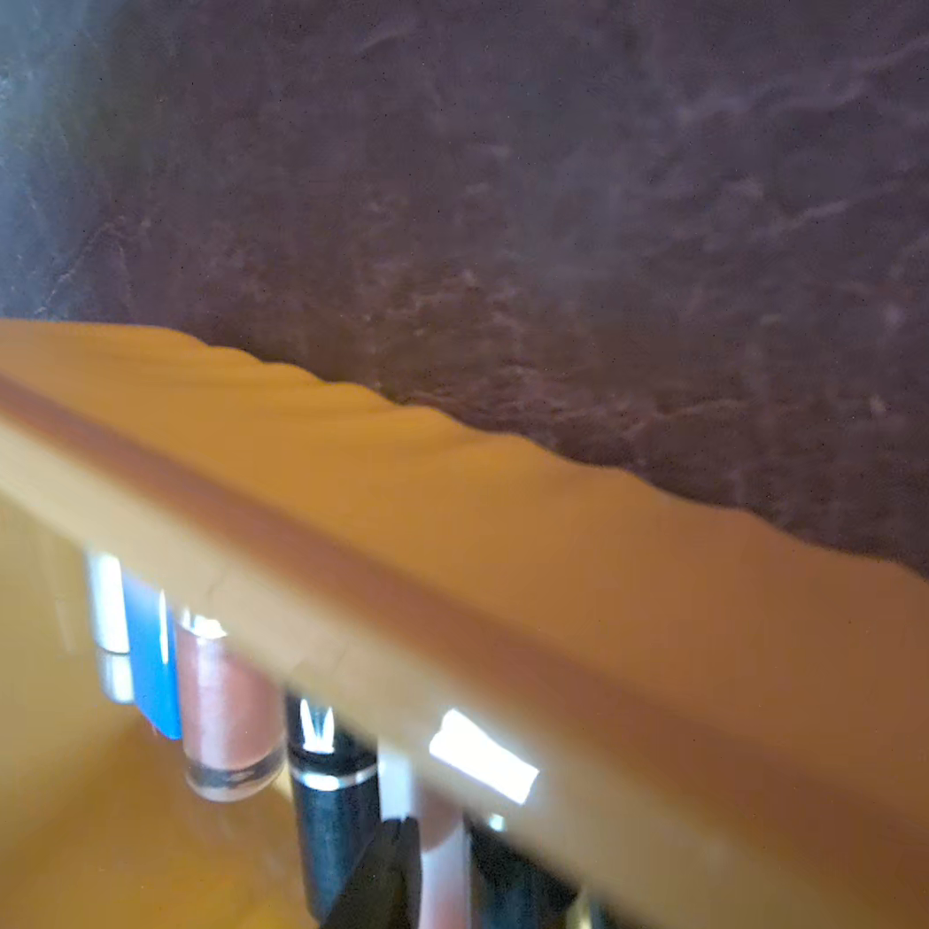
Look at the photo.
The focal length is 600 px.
The separation between the fingertips and the black tube at pixel (345, 791) measures 0.03 meters.
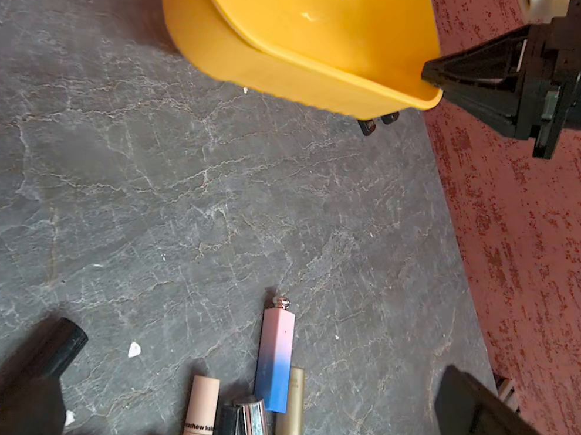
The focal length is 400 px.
The separation between the fingertips and the small yellow bucket at pixel (299, 14) measures 0.30 meters.
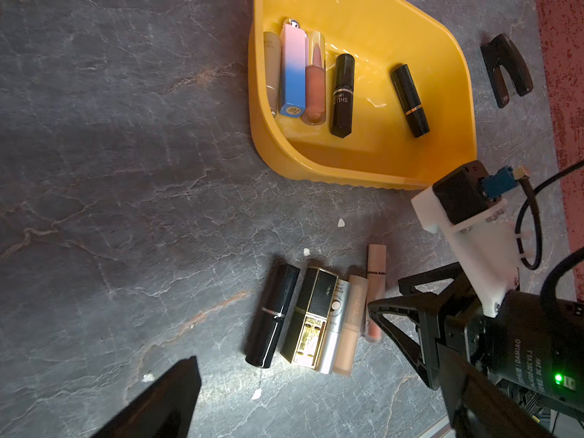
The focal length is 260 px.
The separation between the fingertips and the small dark tube at pixel (263, 341) measures 0.12 meters.
